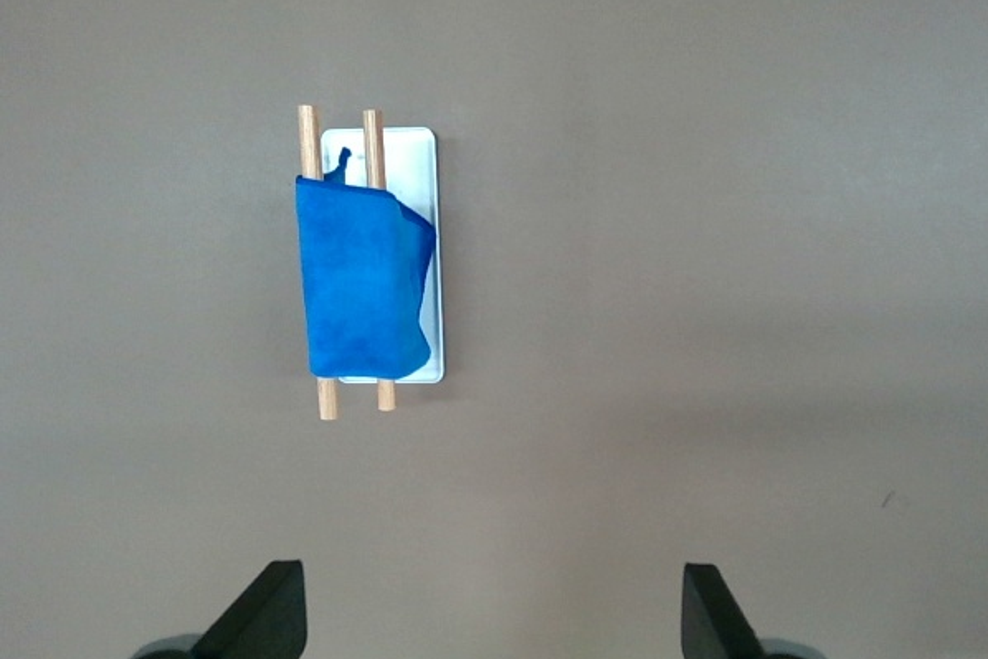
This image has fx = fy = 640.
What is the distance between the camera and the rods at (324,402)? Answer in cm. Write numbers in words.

fifty-one centimetres

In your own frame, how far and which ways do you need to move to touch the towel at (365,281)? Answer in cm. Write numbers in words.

twelve centimetres left, nine centimetres up, thirty-five centimetres forward

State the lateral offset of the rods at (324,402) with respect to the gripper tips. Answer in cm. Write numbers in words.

sixteen centimetres left

